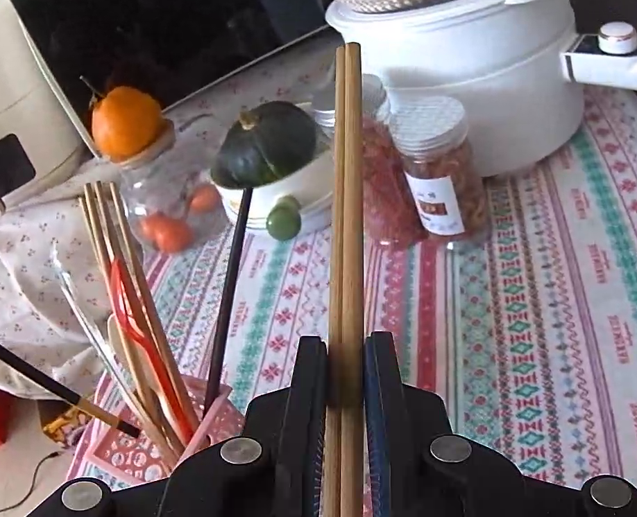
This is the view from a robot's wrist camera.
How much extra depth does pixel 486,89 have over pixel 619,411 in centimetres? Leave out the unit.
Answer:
11.9
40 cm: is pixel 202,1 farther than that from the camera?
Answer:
Yes.
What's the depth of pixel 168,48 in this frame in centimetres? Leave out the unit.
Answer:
56.9
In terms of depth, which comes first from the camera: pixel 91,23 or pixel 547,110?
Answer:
pixel 547,110
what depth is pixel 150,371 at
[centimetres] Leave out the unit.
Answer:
28.8
